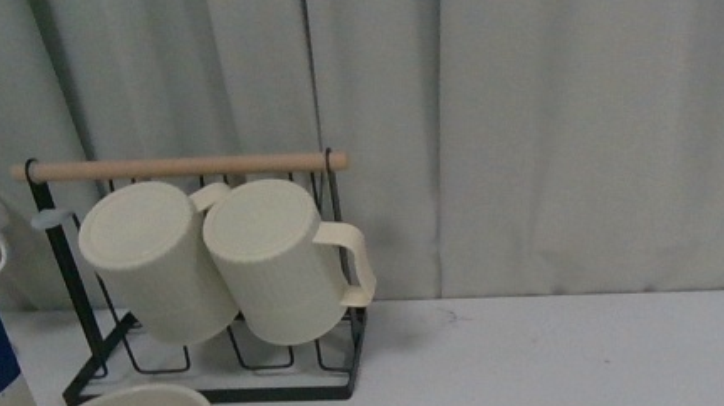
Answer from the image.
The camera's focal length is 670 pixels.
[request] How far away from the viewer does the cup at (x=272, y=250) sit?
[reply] 42.5 centimeters.
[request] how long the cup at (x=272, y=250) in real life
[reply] 11.7 centimeters.
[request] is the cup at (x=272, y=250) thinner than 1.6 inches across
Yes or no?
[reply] No.
